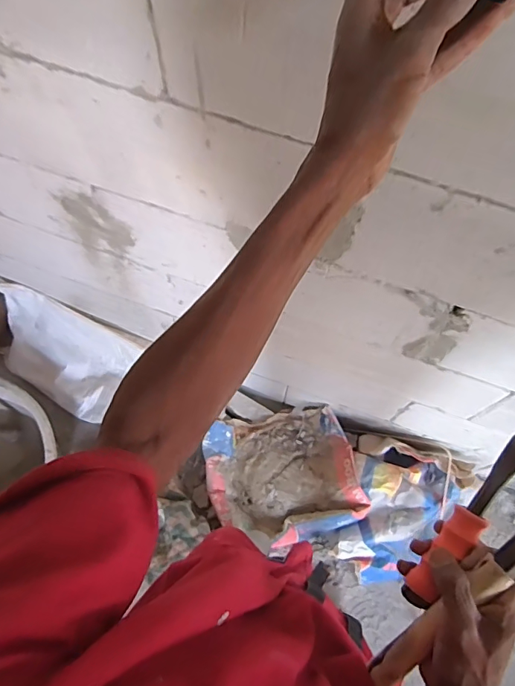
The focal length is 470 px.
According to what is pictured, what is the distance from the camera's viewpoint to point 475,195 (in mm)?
543

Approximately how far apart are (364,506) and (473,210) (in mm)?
906

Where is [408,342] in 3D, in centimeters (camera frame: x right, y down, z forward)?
(27.1, 0.9, 85.6)

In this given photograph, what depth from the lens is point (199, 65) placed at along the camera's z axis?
1.764 feet

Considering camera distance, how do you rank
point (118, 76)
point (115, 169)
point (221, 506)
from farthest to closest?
point (221, 506)
point (115, 169)
point (118, 76)

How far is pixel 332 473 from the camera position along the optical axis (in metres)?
1.313

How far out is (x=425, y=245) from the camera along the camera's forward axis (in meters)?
0.634

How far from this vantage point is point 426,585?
0.382 meters

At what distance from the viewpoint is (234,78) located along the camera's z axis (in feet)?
1.744

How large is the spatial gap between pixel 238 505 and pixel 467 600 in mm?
1062

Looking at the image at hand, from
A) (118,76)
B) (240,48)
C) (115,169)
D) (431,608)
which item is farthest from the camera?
(115,169)

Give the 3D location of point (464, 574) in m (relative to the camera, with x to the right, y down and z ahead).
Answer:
(0.173, 0.194, 0.361)

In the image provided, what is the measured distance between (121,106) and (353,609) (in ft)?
4.369

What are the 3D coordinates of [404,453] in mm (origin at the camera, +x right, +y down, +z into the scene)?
(405, 313, 1251)

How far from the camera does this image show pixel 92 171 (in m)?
0.782

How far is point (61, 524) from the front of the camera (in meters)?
0.247

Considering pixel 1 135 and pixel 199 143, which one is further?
pixel 1 135

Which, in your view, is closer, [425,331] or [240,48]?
[240,48]

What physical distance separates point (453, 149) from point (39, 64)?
0.486 meters

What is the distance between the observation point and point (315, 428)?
4.625 ft

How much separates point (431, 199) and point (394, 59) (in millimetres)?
286

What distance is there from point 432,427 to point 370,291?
0.655 metres
